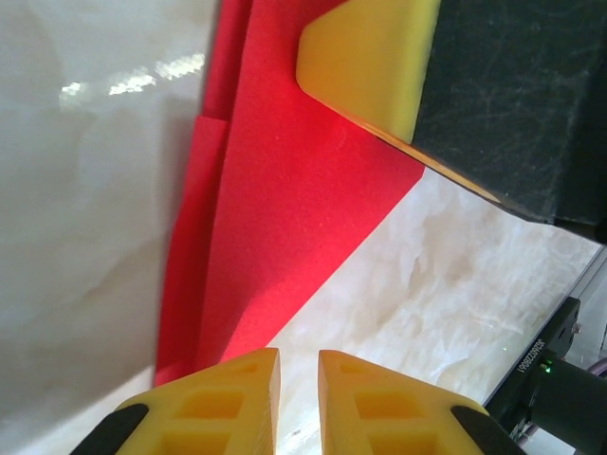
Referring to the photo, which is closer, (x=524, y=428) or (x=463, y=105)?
(x=463, y=105)

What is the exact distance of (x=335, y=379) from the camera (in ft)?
0.243

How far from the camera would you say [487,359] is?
0.267m

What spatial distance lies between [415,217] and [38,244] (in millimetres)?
132

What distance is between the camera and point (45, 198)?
2.86 inches

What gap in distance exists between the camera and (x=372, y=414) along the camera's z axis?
72 mm

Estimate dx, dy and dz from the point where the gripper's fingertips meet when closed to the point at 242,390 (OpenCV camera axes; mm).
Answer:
(-11, -4, -23)

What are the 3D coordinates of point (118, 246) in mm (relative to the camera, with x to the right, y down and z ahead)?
(-40, 4, 84)

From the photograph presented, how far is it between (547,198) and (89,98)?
88mm

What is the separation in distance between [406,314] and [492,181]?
11.8 cm

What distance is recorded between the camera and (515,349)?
12.10 inches

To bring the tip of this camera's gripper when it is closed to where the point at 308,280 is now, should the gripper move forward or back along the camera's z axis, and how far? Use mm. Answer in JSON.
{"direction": "forward", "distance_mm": 32}

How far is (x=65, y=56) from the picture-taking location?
0.069 m

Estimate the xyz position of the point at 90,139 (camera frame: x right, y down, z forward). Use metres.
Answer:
(-0.042, -0.018, 0.075)

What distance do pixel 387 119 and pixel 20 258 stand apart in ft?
0.248

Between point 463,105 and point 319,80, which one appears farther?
point 319,80

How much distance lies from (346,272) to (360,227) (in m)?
0.017

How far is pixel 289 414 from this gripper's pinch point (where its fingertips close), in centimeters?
5.7

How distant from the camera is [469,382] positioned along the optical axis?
25.7cm

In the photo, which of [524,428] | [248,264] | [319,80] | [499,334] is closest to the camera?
[319,80]

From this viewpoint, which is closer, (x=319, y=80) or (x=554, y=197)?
(x=554, y=197)

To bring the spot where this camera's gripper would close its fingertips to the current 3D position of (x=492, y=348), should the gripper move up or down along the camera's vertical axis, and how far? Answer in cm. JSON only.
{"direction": "down", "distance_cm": 5.1}

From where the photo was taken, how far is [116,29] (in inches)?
2.85

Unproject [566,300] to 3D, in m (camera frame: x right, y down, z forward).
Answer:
(0.273, 0.070, 0.375)

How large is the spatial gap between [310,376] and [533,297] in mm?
245

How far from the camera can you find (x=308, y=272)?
0.124 m

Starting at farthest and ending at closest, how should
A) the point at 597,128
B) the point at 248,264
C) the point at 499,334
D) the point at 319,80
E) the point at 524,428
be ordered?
the point at 524,428
the point at 499,334
the point at 248,264
the point at 319,80
the point at 597,128
